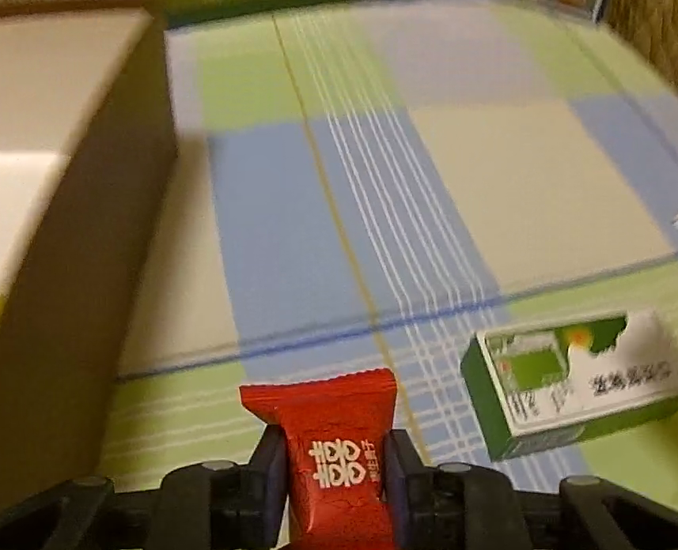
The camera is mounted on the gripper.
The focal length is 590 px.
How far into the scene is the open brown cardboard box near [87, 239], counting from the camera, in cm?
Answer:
21.4 cm
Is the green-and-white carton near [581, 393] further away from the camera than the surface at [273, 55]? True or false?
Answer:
false
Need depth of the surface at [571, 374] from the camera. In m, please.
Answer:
0.248 m
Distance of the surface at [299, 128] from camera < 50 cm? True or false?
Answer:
true
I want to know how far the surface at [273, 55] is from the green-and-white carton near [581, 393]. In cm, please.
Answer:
34.0 cm
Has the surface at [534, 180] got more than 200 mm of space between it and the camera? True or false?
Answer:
true
